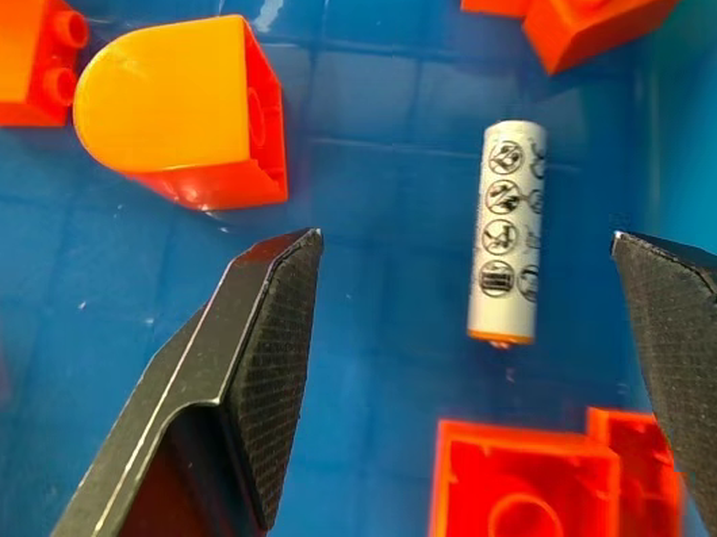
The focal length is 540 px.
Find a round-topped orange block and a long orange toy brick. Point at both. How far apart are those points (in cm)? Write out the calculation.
Round-topped orange block: at (177, 103), depth ≈ 11.6 cm
Long orange toy brick: at (595, 6), depth ≈ 13.2 cm
Gap across the image ≈ 10.1 cm
Depth gap = 13.2 - 11.6 = 1.6 cm
Total distance = sqrt(gap across the image^2 + depth gap^2) = sqrt(10.1^2 + 1.6^2) = 10.2 cm
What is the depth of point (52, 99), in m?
0.147
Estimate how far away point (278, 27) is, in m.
0.161
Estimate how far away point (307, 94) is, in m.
0.157
